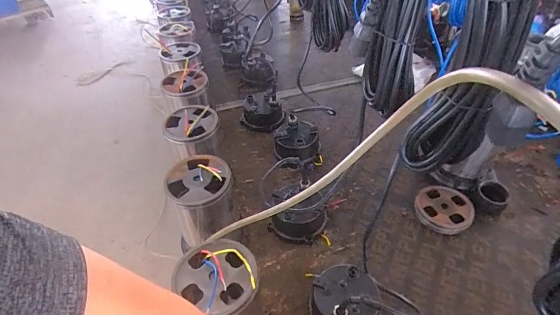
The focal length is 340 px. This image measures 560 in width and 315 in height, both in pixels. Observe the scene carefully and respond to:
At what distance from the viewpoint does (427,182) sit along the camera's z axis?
0.803m

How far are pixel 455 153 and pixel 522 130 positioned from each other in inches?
9.89

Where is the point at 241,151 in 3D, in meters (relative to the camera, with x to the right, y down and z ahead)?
(-0.109, -0.018, 0.968)

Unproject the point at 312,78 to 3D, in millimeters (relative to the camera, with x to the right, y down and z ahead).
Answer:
(115, -284, 1229)

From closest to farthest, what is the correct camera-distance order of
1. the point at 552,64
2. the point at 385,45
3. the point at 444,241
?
the point at 552,64 → the point at 385,45 → the point at 444,241

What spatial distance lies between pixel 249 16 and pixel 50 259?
1.173 m

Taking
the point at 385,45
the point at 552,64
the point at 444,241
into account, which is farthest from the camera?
the point at 444,241

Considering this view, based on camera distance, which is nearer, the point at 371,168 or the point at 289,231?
the point at 289,231

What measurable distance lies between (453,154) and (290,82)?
75.7 cm

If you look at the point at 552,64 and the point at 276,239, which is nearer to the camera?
the point at 552,64

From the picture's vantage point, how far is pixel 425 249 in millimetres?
698

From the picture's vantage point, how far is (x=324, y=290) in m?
0.589

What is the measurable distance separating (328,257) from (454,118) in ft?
1.359

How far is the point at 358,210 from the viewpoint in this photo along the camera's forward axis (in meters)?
0.783

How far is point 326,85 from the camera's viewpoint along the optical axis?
115.3cm

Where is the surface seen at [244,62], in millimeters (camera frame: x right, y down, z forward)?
(-123, -328, 1183)

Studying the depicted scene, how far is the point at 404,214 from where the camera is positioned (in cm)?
75.7

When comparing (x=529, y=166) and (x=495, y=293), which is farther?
(x=529, y=166)

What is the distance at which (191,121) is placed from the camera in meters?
0.723

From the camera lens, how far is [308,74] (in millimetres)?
1219

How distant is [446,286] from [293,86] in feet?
2.399

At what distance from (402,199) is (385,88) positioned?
37.6 cm

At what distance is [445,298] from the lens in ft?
2.061
